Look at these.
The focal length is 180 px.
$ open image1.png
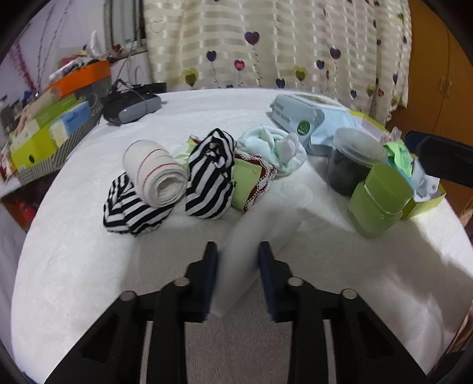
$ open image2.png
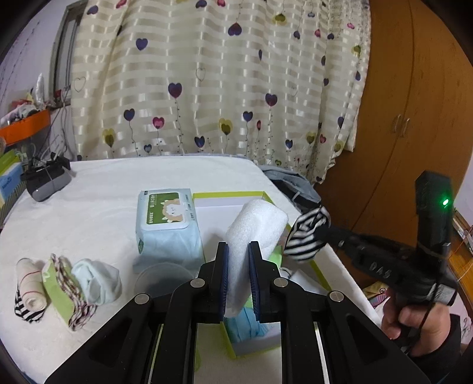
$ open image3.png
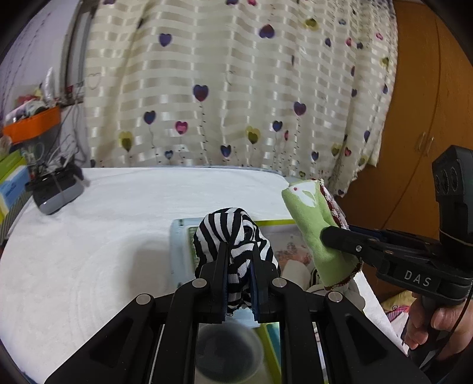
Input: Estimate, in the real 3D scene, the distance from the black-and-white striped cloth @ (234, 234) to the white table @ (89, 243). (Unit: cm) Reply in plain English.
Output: Between the black-and-white striped cloth @ (234, 234) and the white table @ (89, 243), the distance is 27.9 cm.
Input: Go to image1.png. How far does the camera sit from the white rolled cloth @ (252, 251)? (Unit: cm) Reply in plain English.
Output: The estimated depth of the white rolled cloth @ (252, 251) from the camera is 11.4 cm.
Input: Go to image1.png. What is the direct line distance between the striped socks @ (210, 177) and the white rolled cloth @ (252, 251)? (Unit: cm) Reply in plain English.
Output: The actual distance between the striped socks @ (210, 177) and the white rolled cloth @ (252, 251) is close to 6.0 cm.
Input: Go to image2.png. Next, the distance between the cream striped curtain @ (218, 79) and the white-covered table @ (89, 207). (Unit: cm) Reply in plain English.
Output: A string stretched from the cream striped curtain @ (218, 79) to the white-covered table @ (89, 207) would measure 60.8 cm.
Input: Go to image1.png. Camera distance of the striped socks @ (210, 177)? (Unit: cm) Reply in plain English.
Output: Seen from the camera, the striped socks @ (210, 177) lies at a depth of 13.1 cm.
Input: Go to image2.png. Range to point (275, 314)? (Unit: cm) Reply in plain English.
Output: Point (275, 314) lies at roughly 6.5 cm from the camera.
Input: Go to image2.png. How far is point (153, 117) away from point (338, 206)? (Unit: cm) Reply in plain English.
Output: The Euclidean distance from point (153, 117) to point (338, 206) measures 105.2 cm.
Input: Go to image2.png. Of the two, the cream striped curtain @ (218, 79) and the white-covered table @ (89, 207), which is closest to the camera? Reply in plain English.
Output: Between the cream striped curtain @ (218, 79) and the white-covered table @ (89, 207), the lens is nearest to the white-covered table.
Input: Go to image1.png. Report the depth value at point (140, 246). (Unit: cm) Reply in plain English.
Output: The depth of point (140, 246) is 14.0 cm.
